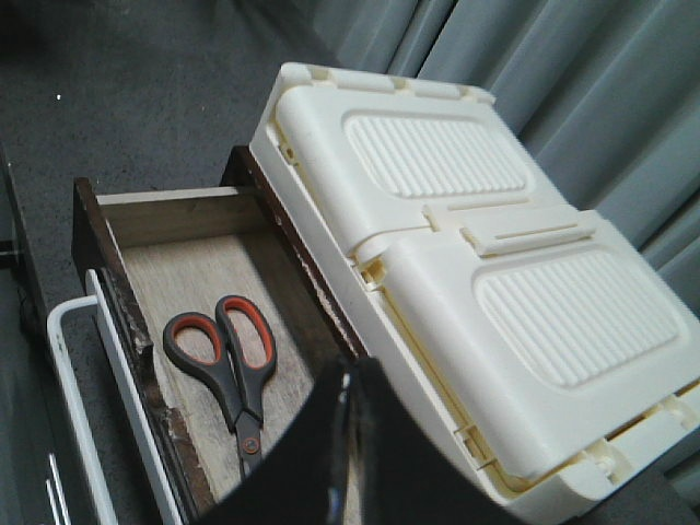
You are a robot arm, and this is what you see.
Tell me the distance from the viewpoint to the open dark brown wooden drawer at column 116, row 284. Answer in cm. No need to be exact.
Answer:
~31 cm
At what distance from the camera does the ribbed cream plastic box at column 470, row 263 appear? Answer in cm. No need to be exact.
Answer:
~33 cm
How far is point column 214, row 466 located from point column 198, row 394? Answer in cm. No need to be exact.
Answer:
~5 cm
